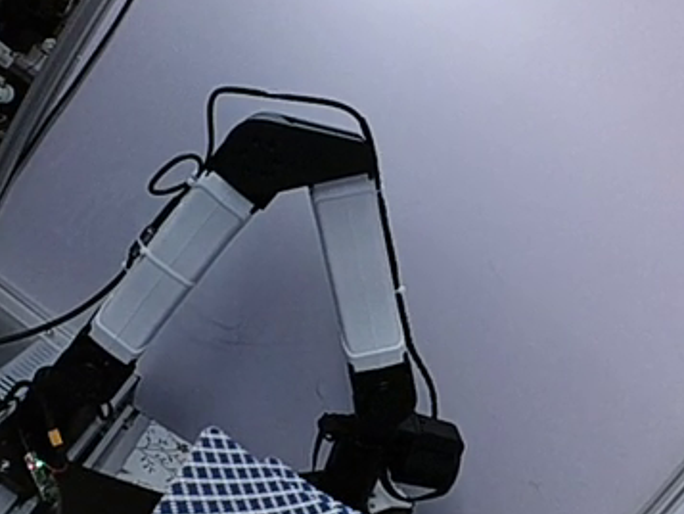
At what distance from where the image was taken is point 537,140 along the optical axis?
0.755m

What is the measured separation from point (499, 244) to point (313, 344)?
263 mm

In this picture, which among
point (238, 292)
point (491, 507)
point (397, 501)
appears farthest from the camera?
point (491, 507)

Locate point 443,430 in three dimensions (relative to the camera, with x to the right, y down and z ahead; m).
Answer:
(0.100, 0.173, 0.633)

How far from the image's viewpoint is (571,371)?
32.17 inches

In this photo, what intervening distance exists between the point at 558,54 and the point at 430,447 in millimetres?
478

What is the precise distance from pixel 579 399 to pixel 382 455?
34.6cm

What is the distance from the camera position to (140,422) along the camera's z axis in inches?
29.93

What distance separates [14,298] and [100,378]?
12.49 inches

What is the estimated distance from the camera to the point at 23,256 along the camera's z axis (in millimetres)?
808

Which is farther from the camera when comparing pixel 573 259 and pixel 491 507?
pixel 491 507

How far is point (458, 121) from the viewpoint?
2.474 feet

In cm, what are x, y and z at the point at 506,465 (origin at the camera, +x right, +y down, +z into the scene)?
(22.4, 28.7, 84.9)

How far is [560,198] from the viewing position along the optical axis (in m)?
0.769

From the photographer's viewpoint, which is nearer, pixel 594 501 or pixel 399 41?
pixel 399 41

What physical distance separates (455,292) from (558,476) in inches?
12.48

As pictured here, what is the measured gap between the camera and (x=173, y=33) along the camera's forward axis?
743mm

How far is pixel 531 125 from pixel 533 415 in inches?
14.96

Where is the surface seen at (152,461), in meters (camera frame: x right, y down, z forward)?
(-0.220, 0.233, 0.706)

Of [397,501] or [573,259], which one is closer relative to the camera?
[397,501]

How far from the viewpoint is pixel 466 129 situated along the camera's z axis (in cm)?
75.6

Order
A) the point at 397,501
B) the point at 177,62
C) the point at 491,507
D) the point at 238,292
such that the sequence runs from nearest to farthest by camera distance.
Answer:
the point at 397,501, the point at 177,62, the point at 238,292, the point at 491,507

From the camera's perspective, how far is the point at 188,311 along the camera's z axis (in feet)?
2.681
